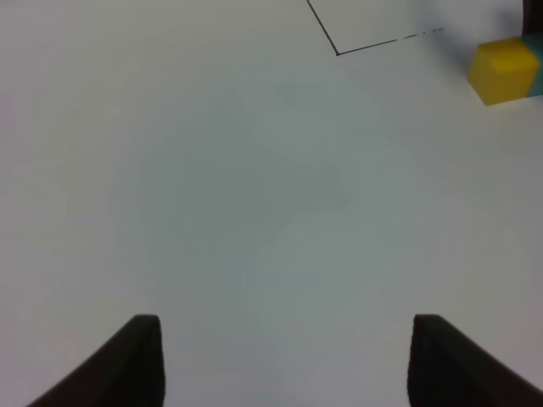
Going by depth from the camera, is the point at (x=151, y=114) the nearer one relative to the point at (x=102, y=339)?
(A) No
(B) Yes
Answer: A
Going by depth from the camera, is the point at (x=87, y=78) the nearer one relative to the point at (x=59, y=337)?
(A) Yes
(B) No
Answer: B
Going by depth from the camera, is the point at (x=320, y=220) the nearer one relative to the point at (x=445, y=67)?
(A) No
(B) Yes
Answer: B
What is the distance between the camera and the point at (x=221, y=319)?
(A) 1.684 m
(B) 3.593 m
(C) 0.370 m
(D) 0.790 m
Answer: C
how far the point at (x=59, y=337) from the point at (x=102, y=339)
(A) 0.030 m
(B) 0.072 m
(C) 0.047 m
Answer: A
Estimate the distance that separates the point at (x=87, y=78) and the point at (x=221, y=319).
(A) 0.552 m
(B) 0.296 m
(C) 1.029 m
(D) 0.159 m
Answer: B
